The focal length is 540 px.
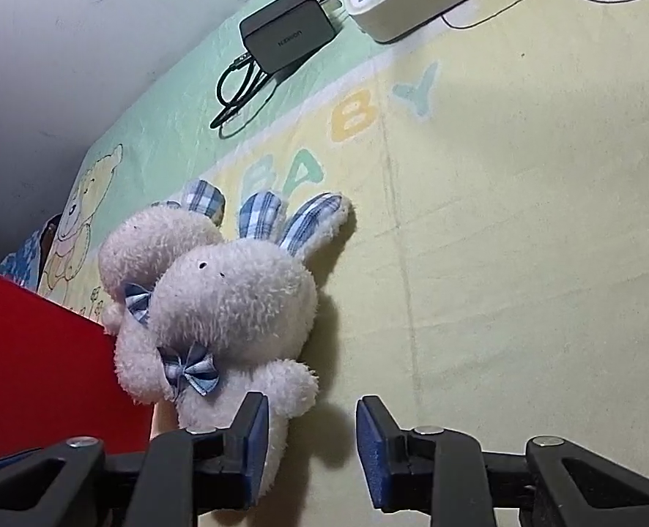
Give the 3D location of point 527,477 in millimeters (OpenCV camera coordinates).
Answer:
(36, 38, 87)

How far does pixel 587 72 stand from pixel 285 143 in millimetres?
212

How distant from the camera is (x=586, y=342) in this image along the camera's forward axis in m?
0.175

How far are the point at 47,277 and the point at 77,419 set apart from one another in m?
0.413

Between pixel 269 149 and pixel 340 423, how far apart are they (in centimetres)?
21.8

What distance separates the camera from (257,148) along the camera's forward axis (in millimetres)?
397

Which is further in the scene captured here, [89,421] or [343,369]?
[89,421]

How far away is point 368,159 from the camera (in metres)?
0.302

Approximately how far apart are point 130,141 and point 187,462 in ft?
2.032

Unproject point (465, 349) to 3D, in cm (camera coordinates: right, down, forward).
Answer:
(5.6, 3.4, 20.9)

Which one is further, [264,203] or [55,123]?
[55,123]

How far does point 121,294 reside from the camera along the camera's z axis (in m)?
0.312

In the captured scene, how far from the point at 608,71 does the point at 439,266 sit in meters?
0.121

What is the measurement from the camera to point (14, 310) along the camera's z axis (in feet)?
0.930

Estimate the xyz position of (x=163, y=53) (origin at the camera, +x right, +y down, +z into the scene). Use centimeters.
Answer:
(-20.5, -27.1, 64.6)

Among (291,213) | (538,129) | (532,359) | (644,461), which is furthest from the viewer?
(291,213)

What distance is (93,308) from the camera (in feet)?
1.570

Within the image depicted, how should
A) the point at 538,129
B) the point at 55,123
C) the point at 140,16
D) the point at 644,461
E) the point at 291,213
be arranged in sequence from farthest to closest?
the point at 55,123
the point at 140,16
the point at 291,213
the point at 538,129
the point at 644,461

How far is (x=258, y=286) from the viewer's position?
0.762 feet

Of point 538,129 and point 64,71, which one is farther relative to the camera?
point 64,71

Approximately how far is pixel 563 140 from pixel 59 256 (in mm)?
601

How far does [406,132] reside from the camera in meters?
0.291

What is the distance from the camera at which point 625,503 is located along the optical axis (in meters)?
0.069
